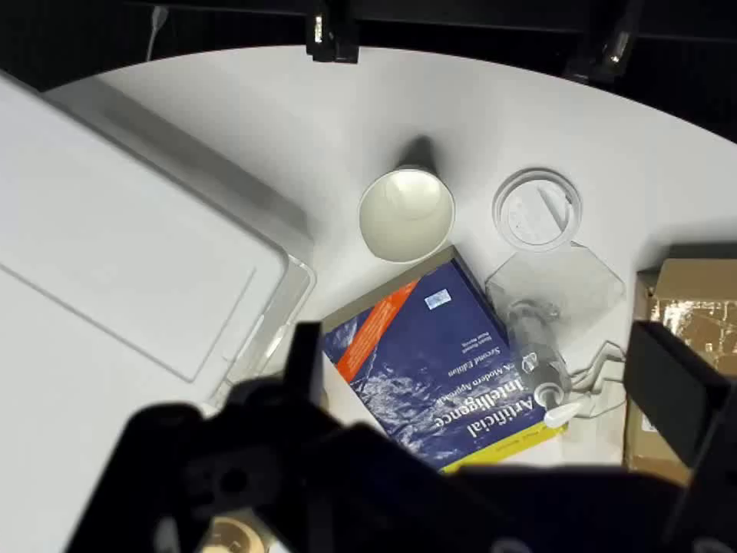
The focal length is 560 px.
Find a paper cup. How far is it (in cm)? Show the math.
Location: (408, 200)
Edge pixels: (362, 237), (451, 193)
Span in pixels = sqrt((451 - 362)^2 + (237 - 193)^2) = 99 px
Actual span: about 8.8 cm
Depth = focal length * actual span / span in pixels = 560 * 8.8 / 99 = 49.8 cm
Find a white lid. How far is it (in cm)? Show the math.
Location: (537, 200)
Edge pixels: (493, 210), (580, 210)
Span in pixels = 580 - 493 = 87 px
Actual span: about 9.0 cm
Depth = focal length * actual span / span in pixels = 560 * 9.0 / 87 = 57.9 cm
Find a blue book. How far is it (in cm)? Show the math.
Location: (418, 352)
Edge pixels: (373, 415), (506, 338)
Span in pixels = sqrt((506 - 373)^2 + (415 - 338)^2) = 154 px
Actual span: about 17.2 cm
Depth = focal length * actual span / span in pixels = 560 * 17.2 / 154 = 62.5 cm
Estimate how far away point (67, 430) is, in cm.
75.5
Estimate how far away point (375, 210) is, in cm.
51.4
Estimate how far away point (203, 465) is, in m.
0.109
